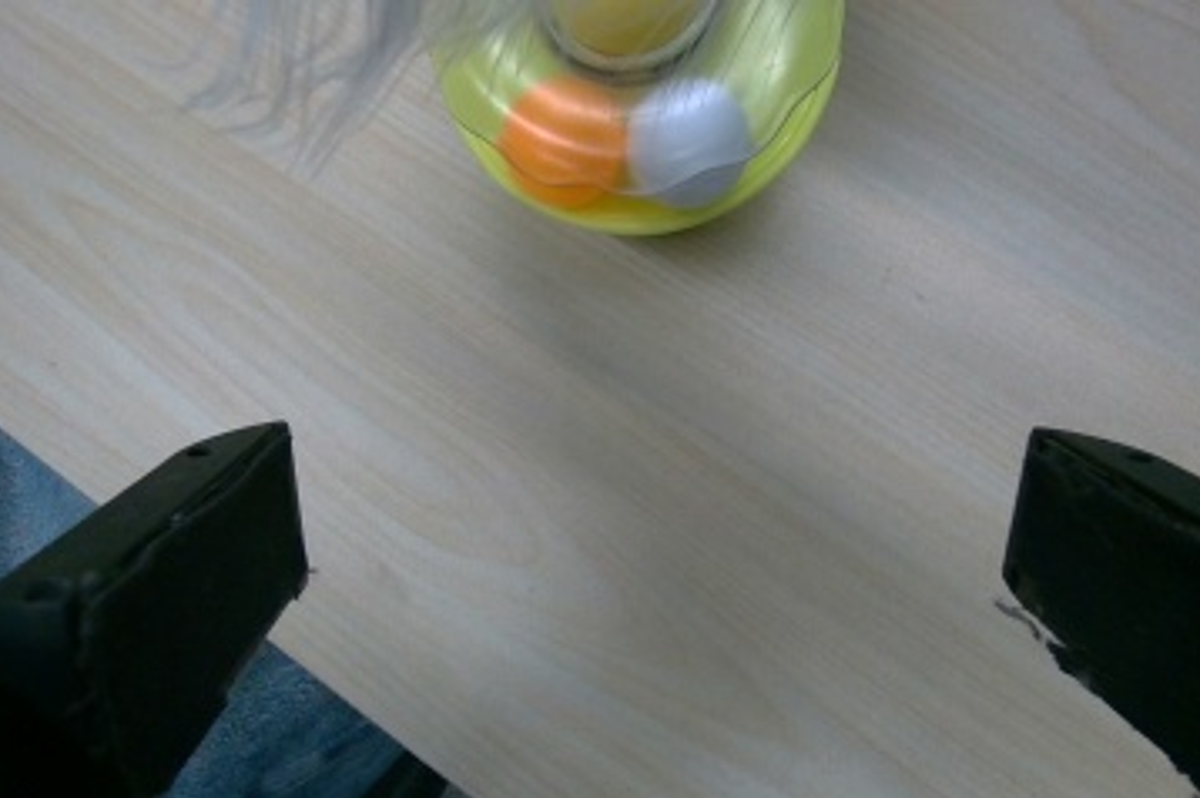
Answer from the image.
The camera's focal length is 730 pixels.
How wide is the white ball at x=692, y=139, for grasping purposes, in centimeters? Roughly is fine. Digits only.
2
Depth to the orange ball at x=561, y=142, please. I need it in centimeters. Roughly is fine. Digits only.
14
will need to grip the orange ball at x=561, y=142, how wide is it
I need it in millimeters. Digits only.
25
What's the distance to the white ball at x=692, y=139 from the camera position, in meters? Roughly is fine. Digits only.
0.14
